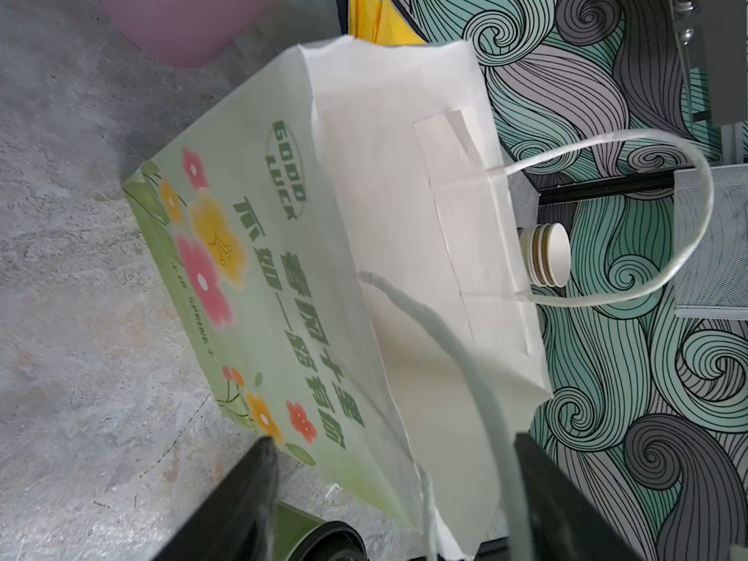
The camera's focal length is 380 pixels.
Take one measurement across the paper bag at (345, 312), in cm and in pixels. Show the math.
Real size: about 18.4 cm
Edge pixels: (283, 52), (396, 519)
Size in the image = sqrt((396 - 283)^2 + (519 - 52)^2) = 480 px
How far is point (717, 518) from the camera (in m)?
0.62
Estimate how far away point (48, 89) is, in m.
0.27
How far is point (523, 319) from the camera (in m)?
0.23
